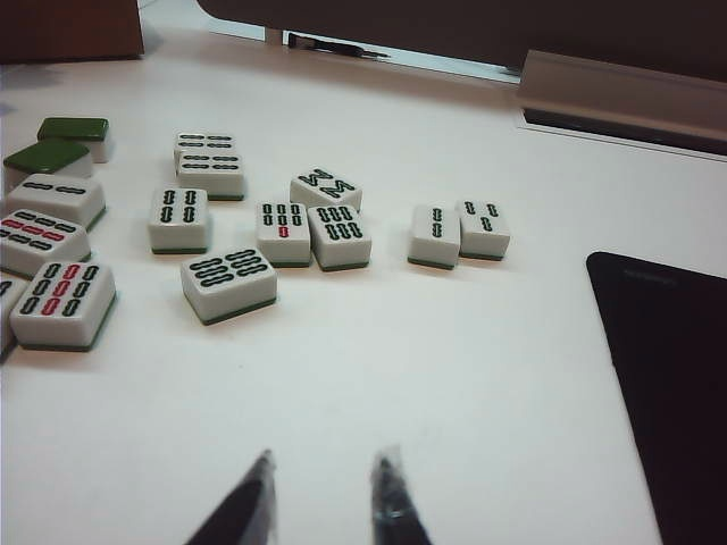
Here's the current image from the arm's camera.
How far is it from the mat at (670, 387) over to pixel (687, 511)? Round it.
=> Approx. 8 centimeters.
How far does the mat at (670, 387) lie from the point of view of this shot? Round it.
=> Approx. 28 centimeters.
How far does the camera sit from pixel (660, 355)? Round it.
=> Approx. 30 centimeters.
From the viewpoint of this shot, is pixel (334, 233) under 80 centimeters away? (Y/N)
=> Y.
